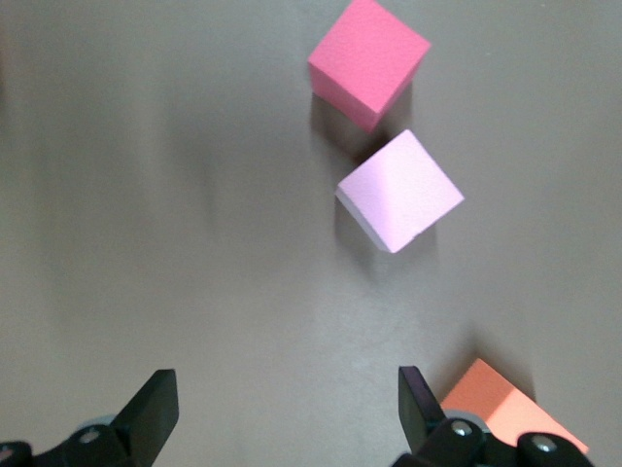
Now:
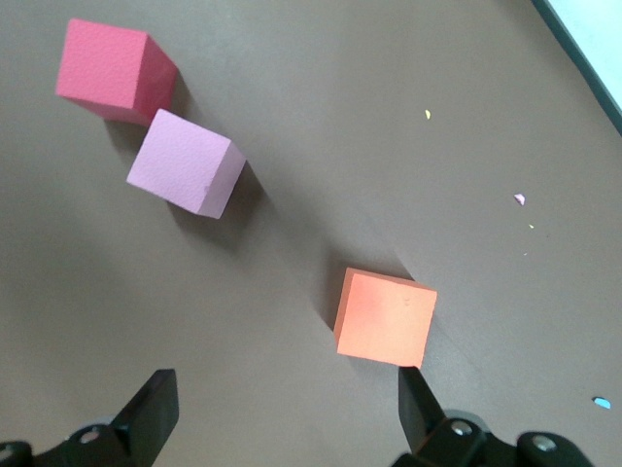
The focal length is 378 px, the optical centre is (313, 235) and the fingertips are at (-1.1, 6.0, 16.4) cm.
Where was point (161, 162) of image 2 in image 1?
[384, 185]
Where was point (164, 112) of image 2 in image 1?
[410, 135]
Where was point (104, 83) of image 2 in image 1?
[363, 73]
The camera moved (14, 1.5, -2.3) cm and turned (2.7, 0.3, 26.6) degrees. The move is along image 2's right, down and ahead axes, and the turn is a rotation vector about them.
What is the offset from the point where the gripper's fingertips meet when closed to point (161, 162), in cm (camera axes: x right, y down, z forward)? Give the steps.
Same point in image 1: (384, 185)
Lens distortion: small
Corrected for the turn = (384, 185) rotated by (-2.7, -0.3, -26.6) degrees = (356, 177)
Shift in x = 356 − 161 = 195 px
Pixels from centre = 356 − 313 = 43 px
Depth = (focal length × move right − pixels from centre × move ahead) / shift = (378 × 14 − 43 × (-2.3)) / 195 = (5292 − (-98.9)) / 195 = 5390.9 / 195 = 27.6 cm
Right of the camera = (x − centre x) × depth / focal length = (161 − 313) × 27.6 / 378 = -11.1 cm
Down from the camera = (y − centre y) × depth / focal length = (162 − 235) × 27.6 / 378 = -5.3 cm
From the fingertips = (right, down, depth) − fingertips = (-11.1, -5.3, 27.6) − (-1.1, 6.0, 16.4) = (-10.0, -11.3, 11.2) cm
Between the fingers? no
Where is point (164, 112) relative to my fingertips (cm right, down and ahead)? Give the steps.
Same point in image 1: (410, 135)
Lens distortion: small
Corrected for the turn = (410, 135) rotated by (-2.7, -0.3, -26.6) degrees = (356, 122)
Shift in x = 356 − 164 = 192 px
Pixels from centre = 356 − 313 = 43 px
Depth = (focal length × move right − pixels from centre × move ahead) / shift = (378 × 14 − 43 × (-2.3)) / 192 = (5292 − (-98.9)) / 192 = 5390.9 / 192 = 28.1 cm
Right of the camera = (x − centre x) × depth / focal length = (164 − 313) × 28.1 / 378 = -11.1 cm
Down from the camera = (y − centre y) × depth / focal length = (112 − 235) × 28.1 / 378 = -9.1 cm
From the fingertips = (right, down, depth) − fingertips = (-11.1, -9.1, 28.1) − (-1.1, 6.0, 16.4) = (-10.0, -15.1, 11.7) cm
Between the fingers? no
